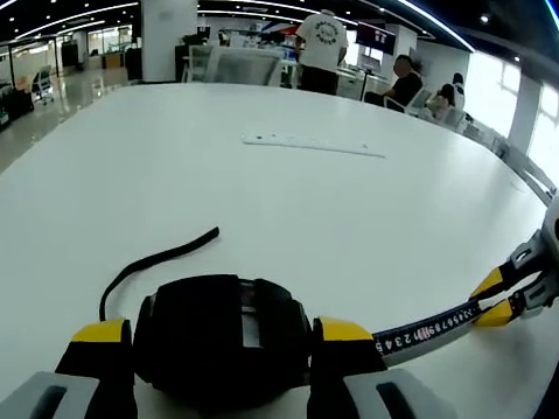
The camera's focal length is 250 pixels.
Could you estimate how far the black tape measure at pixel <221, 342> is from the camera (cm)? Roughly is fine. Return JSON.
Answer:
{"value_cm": 7}
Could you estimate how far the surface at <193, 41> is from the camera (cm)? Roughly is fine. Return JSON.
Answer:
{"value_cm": 287}
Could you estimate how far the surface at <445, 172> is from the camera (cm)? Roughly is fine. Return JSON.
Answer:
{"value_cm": 49}
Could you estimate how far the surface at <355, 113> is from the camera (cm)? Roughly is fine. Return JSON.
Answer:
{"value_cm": 73}
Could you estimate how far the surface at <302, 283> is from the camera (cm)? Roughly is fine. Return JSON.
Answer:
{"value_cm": 20}
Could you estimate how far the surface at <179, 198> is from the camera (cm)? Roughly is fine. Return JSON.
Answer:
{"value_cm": 26}
